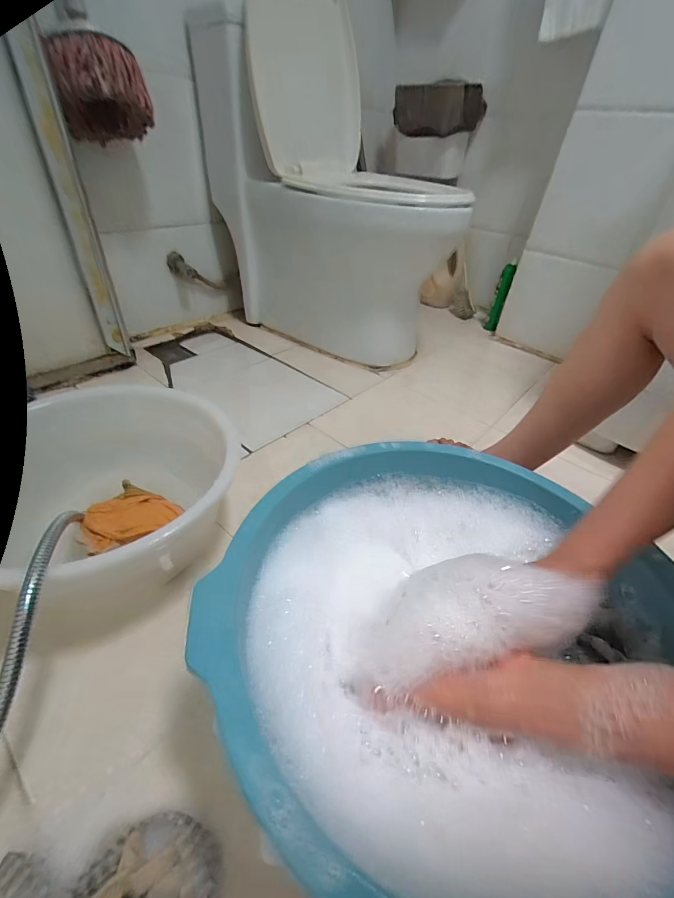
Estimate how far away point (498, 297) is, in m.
1.22
